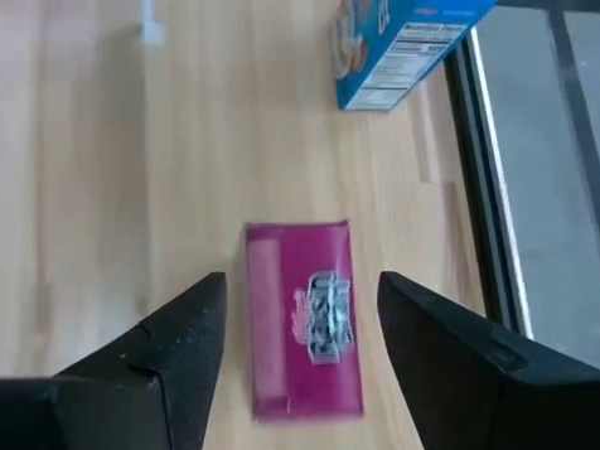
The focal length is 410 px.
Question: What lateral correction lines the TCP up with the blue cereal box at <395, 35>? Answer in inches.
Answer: Close to 2.2 in to the right.

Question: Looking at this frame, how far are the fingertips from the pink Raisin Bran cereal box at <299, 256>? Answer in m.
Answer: I'd put it at 0.049 m.

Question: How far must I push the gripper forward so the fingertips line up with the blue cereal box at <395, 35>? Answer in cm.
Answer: About 14.7 cm along the axis.

